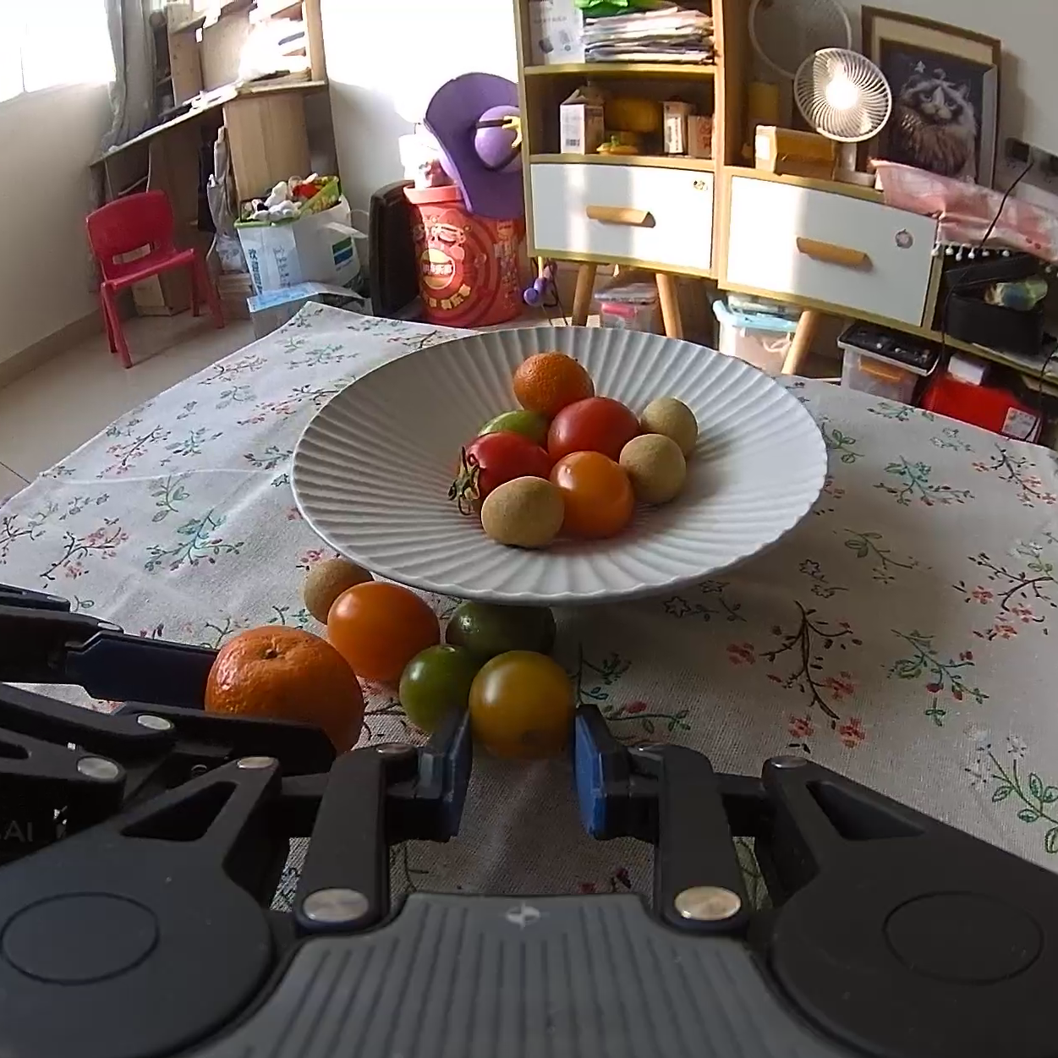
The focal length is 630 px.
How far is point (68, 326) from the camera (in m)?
1.769
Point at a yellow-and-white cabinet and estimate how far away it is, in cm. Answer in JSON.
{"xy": [738, 216], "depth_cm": 89.3}
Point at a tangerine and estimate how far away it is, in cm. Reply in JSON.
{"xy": [285, 686], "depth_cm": 13.8}
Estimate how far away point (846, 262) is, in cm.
84.5
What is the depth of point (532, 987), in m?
0.044
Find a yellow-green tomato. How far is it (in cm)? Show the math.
Pixel: (522, 703)
Opposite edges: (519, 758), (524, 651)
Apparent span = sqrt((524 - 519)**2 + (758 - 651)**2) = 107 px
True span ~ 2.6 cm
Distance from the camera = focal length * true span / apparent span = 630 * 2.6 / 107 = 15.3 cm
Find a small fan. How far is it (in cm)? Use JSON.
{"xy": [841, 94], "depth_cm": 74.8}
